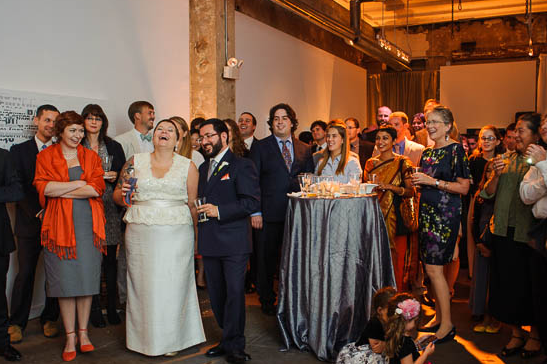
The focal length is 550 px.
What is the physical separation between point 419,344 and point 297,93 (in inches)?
268

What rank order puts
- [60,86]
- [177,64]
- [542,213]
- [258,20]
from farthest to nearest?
[258,20] > [177,64] > [60,86] > [542,213]

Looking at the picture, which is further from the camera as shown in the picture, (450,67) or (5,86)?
(450,67)

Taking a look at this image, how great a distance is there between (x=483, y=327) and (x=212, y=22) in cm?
476

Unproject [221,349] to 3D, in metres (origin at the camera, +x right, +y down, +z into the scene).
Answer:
(-0.36, 1.15, 3.77)

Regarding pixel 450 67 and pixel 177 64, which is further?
pixel 450 67

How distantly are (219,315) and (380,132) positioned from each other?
2048mm

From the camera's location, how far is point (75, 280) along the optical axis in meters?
3.72

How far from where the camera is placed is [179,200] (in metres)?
3.73

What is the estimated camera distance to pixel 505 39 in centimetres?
1316

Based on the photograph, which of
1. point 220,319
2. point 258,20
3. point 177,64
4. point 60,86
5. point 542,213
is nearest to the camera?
point 542,213

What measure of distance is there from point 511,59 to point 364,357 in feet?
39.3

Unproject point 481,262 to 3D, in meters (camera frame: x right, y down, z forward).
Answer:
(1.57, 0.61, 4.15)

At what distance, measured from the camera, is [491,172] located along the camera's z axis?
3.93 metres

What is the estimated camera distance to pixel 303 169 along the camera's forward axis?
16.2 ft

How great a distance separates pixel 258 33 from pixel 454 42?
7.14m

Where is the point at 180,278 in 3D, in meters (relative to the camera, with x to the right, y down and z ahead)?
(-0.63, 0.66, 3.73)

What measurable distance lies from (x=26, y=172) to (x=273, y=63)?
549 cm

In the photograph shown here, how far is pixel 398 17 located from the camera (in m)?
13.1

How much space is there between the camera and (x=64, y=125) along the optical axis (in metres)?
3.71

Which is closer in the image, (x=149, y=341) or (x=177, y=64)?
(x=149, y=341)

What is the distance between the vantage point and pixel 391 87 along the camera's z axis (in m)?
14.4

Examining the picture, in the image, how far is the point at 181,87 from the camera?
22.0ft
